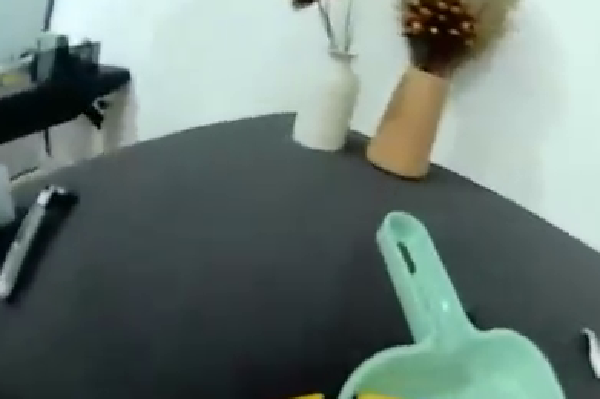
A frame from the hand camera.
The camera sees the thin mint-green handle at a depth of 6.0 inches.
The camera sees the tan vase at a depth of 15.1 inches.
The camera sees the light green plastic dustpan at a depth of 5.1 inches.
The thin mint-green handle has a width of 1.1 inches.
